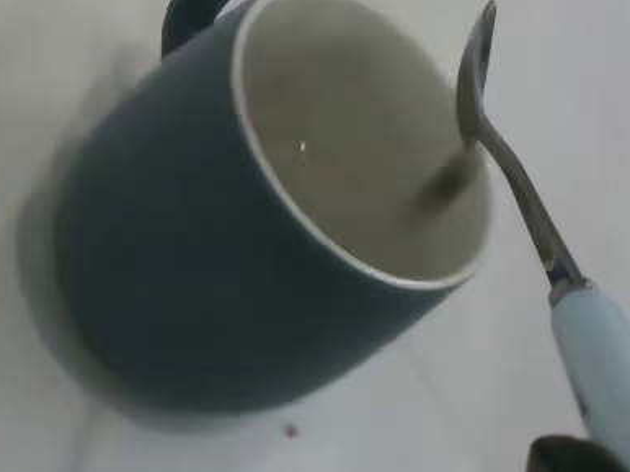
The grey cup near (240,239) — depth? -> 8 inches.
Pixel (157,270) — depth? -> 9 inches.
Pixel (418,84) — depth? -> 10 inches.
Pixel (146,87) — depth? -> 9 inches.
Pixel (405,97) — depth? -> 10 inches.
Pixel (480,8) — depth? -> 19 inches.
